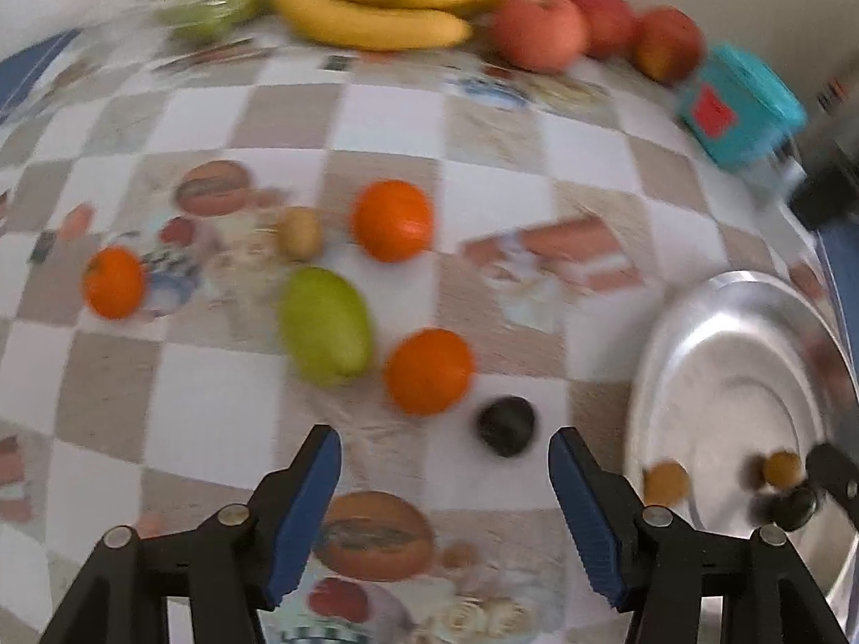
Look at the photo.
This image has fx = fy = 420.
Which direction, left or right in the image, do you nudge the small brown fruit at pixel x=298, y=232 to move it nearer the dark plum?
right
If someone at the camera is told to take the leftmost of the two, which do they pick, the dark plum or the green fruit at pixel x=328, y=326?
the green fruit
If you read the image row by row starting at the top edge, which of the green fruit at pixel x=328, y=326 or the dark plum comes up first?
the green fruit
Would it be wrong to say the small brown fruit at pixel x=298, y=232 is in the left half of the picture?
no
